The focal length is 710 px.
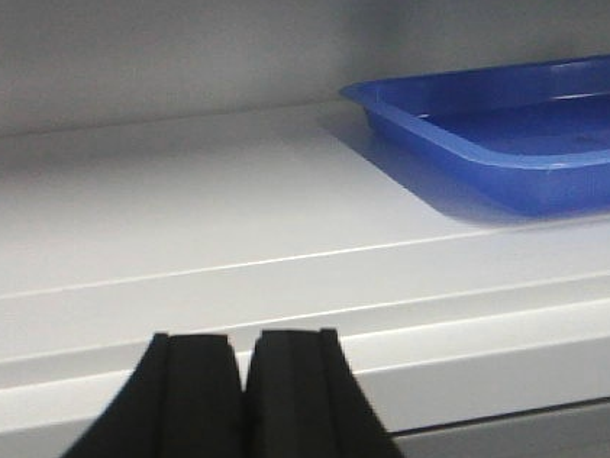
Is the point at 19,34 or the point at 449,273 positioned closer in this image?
the point at 449,273

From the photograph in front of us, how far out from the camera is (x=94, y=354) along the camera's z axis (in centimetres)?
23.6

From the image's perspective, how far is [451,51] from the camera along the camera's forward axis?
0.670 meters

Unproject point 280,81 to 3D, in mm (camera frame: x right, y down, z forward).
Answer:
(-22, -132, 639)

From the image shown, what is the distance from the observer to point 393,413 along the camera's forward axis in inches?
9.39

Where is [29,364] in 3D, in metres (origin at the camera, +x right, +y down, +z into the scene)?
(-0.090, 0.045, 0.231)

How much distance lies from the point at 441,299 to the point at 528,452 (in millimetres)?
59

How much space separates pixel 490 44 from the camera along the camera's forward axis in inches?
26.67

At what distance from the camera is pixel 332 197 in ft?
1.238

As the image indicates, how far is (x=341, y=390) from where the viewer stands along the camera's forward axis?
99 millimetres

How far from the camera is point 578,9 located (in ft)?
2.260

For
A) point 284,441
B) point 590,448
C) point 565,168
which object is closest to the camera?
point 284,441

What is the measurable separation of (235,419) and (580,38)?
693mm

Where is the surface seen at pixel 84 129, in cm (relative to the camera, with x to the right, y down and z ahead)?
(-19.0, -8.6, 60.3)

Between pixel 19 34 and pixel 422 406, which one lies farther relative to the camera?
pixel 19 34

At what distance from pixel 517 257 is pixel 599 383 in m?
0.059

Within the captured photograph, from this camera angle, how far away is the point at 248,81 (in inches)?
24.90

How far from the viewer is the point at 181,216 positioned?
0.366m

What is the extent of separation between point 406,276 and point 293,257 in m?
0.050

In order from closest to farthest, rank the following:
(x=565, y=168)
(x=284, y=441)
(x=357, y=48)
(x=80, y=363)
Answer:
(x=284, y=441)
(x=80, y=363)
(x=565, y=168)
(x=357, y=48)

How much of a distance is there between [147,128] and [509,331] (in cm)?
40.7

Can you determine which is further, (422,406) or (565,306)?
(565,306)

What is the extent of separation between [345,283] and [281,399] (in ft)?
0.608
